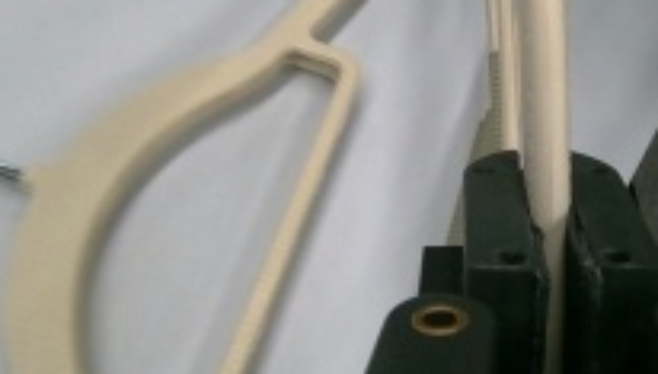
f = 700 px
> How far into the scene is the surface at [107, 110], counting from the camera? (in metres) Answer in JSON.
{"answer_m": 0.232}
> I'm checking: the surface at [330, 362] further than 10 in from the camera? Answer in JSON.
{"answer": false}
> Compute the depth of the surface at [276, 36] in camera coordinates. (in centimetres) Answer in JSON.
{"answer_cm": 25.1}
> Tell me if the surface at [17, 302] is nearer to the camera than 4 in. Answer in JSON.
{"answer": false}
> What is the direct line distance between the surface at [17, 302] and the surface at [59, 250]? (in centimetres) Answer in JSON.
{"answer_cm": 1.6}
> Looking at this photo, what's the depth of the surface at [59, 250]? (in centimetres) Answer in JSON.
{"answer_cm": 20.5}
